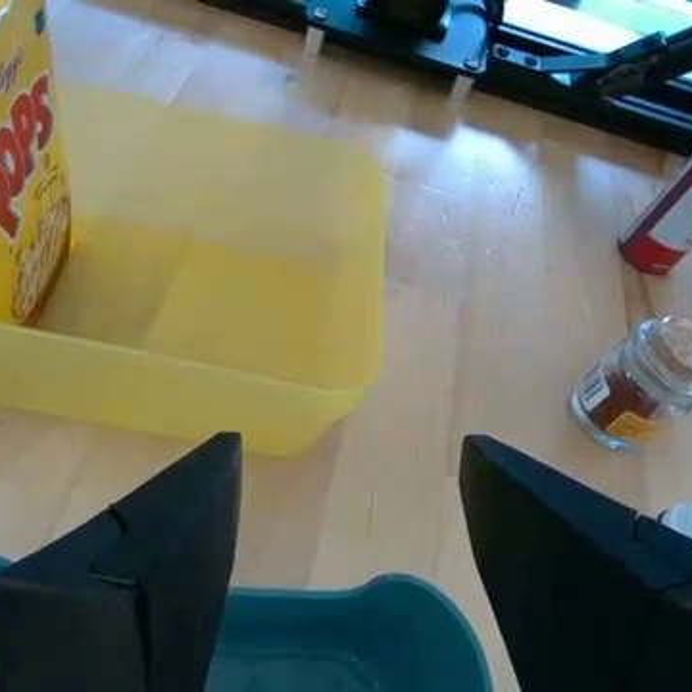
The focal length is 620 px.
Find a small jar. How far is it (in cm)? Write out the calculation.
Pixel: (660, 371)
Edge pixels: (619, 342), (675, 416)
Span in the image = √((675 - 619)² + (416 - 342)²) = 93 px
Actual span ≈ 3.8 cm
Distance = focal length · actual span / span in the image = 620 · 3.8 / 93 = 25.3 cm
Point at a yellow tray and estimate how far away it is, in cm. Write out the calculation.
Pixel: (206, 335)
Edge pixels: (71, 415), (129, 96)
Span in the image = √((129 - 71)² + (415 - 96)²) = 324 px
Actual span ≈ 13.3 cm
Distance = focal length · actual span / span in the image = 620 · 13.3 / 324 = 25.5 cm
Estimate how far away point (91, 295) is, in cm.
27.9
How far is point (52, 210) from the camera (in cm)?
25.1
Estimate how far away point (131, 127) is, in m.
0.266
